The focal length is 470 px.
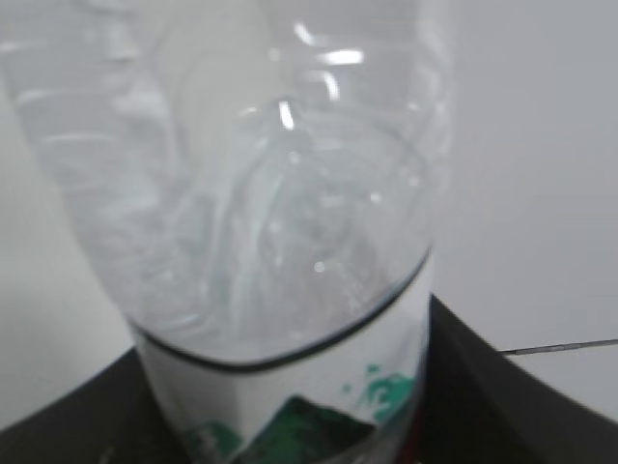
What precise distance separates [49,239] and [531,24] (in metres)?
0.321

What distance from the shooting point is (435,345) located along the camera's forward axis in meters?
0.090

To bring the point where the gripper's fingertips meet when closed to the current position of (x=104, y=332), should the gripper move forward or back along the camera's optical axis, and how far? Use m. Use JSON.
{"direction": "forward", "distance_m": 0.161}

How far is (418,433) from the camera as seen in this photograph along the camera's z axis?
0.320ft

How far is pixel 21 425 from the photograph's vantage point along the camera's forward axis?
0.067 metres

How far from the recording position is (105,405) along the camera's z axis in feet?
0.235

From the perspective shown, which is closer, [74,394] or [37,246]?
[74,394]

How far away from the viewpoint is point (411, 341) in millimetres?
105

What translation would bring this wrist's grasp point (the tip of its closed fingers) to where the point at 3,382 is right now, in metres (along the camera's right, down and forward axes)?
(-0.134, 0.048, 0.088)

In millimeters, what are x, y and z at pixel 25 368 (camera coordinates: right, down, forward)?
(-133, 72, 223)

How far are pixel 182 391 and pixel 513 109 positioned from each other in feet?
1.016

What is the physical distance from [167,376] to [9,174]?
199mm

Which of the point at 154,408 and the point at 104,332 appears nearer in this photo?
the point at 154,408

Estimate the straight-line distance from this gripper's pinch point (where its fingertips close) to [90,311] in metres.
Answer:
0.200

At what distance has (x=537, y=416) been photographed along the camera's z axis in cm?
6.6

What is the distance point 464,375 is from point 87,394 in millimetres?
60

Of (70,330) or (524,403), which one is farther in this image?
(70,330)

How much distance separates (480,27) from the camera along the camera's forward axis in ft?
1.054

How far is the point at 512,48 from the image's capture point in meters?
0.317

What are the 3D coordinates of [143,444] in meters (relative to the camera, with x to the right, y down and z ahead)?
(-0.025, 0.034, 0.071)

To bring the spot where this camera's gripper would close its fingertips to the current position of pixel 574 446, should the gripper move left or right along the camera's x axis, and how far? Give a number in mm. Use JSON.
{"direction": "right", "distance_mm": 33}

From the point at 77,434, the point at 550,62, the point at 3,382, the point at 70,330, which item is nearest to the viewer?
the point at 77,434

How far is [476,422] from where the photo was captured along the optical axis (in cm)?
6.9

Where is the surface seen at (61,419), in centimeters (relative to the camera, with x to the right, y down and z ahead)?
(-3.6, 2.9, 6.8)

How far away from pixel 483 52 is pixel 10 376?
32.9 cm

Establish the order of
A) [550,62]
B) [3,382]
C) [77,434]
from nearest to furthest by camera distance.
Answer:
[77,434] → [3,382] → [550,62]
